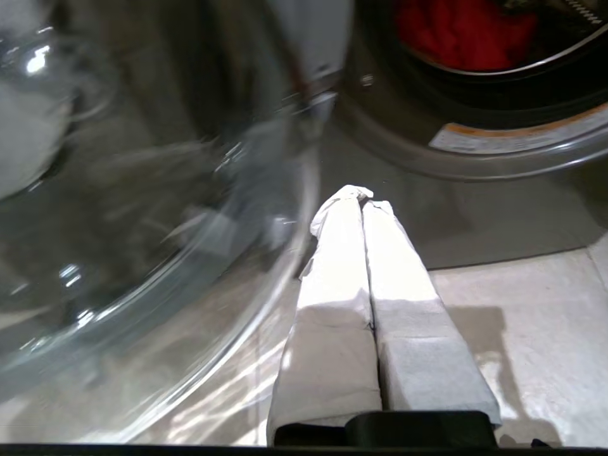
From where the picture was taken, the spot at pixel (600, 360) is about 0.698 m away.
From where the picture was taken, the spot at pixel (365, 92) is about 0.467 m away.
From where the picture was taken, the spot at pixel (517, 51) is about 0.706 m away.
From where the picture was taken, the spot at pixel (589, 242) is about 0.772 m away.
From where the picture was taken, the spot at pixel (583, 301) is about 0.758 m away.
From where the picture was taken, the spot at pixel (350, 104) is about 0.470 m away.
